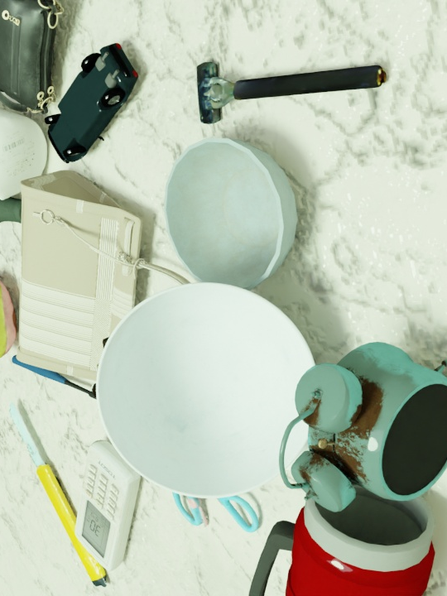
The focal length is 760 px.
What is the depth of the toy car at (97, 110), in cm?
61.6
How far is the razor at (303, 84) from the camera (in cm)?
48.4
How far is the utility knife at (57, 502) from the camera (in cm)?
83.7
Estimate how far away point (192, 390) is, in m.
0.49
